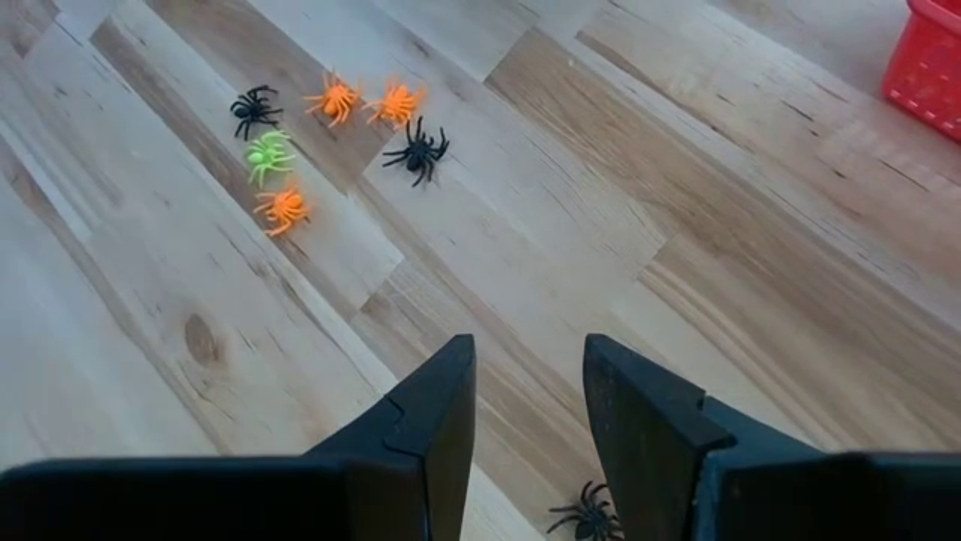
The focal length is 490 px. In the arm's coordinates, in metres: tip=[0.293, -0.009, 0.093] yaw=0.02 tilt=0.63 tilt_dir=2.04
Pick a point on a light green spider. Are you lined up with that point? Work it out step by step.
Light green spider: at (268, 155)
Spot straight below the gripper: (590, 363)
Gap right in the picture: about -0.168 m
Gap up in the picture: about 0.112 m
Picture right, in the arm's axes = (cos(yaw), sin(yaw)) = (cos(0.02), sin(0.02)) = (1.000, 0.020)
Picture up, in the arm's axes = (-sin(yaw), cos(yaw)) = (-0.020, 1.000)
Move = gap right * picture right + gap up * picture up = -0.168 * (1.000, 0.020) + 0.112 * (-0.020, 1.000) = (-0.170, 0.109) m
Goal = tip + move = (0.293, -0.009) + (-0.170, 0.109) = (0.123, 0.100) m
Distance to move = sqrt((-0.170)^2 + 0.109^2) = 0.202 m
Lined up (within 0.02 m)? 0.202 >= 0.02, so no
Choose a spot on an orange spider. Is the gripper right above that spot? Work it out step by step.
Orange spider: at (338, 98)
Spot straight below the gripper: (590, 363)
Gap right in the picture: about -0.125 m
Gap up in the picture: about 0.140 m
Picture right, in the arm's axes = (cos(yaw), sin(yaw)) = (cos(0.02), sin(0.02)) = (1.000, 0.020)
Picture up, in the arm's axes = (-sin(yaw), cos(yaw)) = (-0.020, 1.000)
Move = gap right * picture right + gap up * picture up = -0.125 * (1.000, 0.020) + 0.140 * (-0.020, 1.000) = (-0.128, 0.138) m
Goal = tip + move = (0.293, -0.009) + (-0.128, 0.138) = (0.165, 0.129) m
Distance to move = sqrt((-0.128)^2 + 0.138^2) = 0.188 m
Lined up (within 0.02 m)? 0.188 >= 0.02, so no
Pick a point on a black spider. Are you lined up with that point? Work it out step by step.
Black spider: at (422, 155)
Spot straight below the gripper: (590, 363)
Gap right in the picture: about -0.077 m
Gap up in the picture: about 0.102 m
Picture right, in the arm's axes = (cos(yaw), sin(yaw)) = (cos(0.02), sin(0.02)) = (1.000, 0.020)
Picture up, in the arm's axes = (-sin(yaw), cos(yaw)) = (-0.020, 1.000)
Move = gap right * picture right + gap up * picture up = -0.077 * (1.000, 0.020) + 0.102 * (-0.020, 1.000) = (-0.079, 0.100) m
Goal = tip + move = (0.293, -0.009) + (-0.079, 0.100) = (0.214, 0.091) m
Distance to move = sqrt((-0.079)^2 + 0.100^2) = 0.127 m
Lined up (within 0.02 m)? 0.127 >= 0.02, so no
